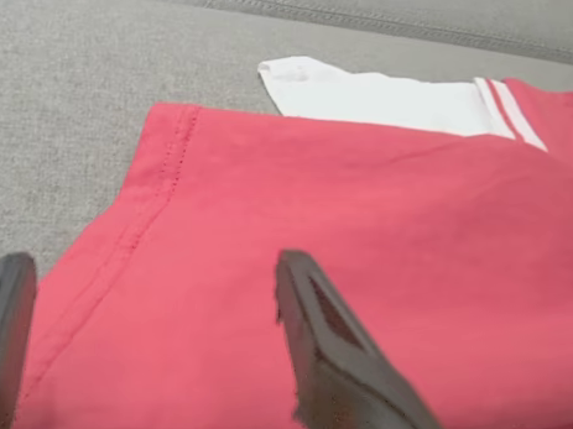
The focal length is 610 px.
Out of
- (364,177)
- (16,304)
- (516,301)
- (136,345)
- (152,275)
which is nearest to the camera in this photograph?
(16,304)

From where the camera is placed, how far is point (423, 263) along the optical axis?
0.178 meters

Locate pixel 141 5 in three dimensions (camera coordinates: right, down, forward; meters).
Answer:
(-0.083, -0.122, 0.345)

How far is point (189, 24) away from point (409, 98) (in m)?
0.122

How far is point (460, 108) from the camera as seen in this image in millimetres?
311

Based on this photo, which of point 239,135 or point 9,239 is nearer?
point 9,239

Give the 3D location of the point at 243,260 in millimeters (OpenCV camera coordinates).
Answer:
(-12, 13, 166)

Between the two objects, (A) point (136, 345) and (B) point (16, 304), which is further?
(A) point (136, 345)

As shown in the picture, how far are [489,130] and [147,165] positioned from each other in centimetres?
17.0

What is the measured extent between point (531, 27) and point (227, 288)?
23.78 inches

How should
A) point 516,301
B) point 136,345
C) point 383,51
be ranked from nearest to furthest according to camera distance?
point 136,345, point 516,301, point 383,51

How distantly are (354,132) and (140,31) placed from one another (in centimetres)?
14.4

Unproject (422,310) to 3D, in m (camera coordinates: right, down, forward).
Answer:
(0.034, 0.025, 0.168)

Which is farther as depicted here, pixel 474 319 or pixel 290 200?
pixel 290 200

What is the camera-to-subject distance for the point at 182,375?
0.129 m

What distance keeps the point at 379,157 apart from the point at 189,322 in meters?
0.095

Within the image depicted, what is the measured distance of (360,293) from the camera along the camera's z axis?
0.167m

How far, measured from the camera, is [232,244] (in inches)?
6.79

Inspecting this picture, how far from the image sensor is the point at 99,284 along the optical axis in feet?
0.492

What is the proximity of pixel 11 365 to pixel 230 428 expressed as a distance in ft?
0.167

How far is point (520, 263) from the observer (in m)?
0.186

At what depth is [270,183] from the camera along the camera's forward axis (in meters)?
0.197

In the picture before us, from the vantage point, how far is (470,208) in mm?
190
